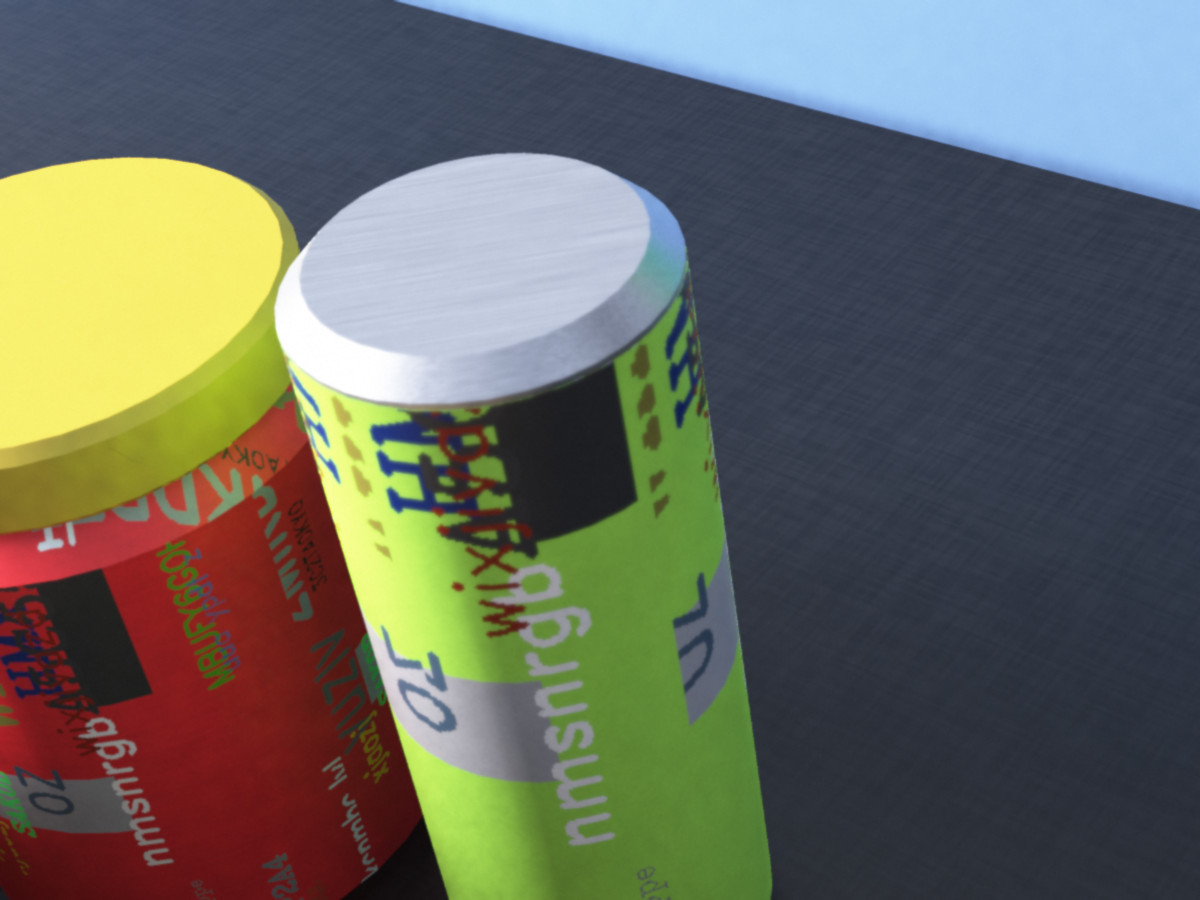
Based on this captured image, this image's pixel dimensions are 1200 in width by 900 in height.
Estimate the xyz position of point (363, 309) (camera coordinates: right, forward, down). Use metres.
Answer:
(-0.029, 0.242, -0.017)

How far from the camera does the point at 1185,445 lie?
0.403 meters

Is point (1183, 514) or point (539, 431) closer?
point (539, 431)

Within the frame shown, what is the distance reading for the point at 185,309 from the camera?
289 mm

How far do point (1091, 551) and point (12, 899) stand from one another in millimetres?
210

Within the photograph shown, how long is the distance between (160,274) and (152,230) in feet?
0.044

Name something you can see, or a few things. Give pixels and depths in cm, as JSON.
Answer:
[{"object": "can", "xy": [535, 526], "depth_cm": 24.5}]

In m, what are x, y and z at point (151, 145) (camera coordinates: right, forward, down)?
(-0.128, 0.562, -0.087)

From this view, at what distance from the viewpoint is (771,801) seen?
0.347 metres

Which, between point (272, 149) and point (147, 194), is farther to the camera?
point (272, 149)

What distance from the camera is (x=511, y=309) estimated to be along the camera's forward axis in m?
0.238

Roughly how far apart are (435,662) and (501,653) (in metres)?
0.011

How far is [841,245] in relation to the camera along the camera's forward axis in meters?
0.475

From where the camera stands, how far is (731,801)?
0.971 feet

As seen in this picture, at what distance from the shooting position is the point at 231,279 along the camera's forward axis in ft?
0.962

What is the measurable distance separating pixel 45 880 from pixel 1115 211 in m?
0.288

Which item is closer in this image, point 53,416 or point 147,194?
point 53,416

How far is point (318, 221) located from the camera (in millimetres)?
518
